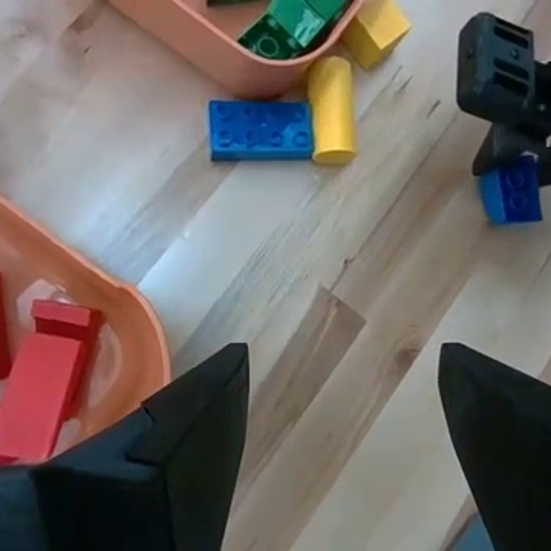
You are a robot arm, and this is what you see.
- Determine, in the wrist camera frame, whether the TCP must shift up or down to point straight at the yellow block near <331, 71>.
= up
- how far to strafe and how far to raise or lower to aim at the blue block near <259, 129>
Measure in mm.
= left by 36 and up by 39
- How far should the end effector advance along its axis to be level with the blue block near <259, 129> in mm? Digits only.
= 222
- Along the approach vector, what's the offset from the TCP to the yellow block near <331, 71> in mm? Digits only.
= 241
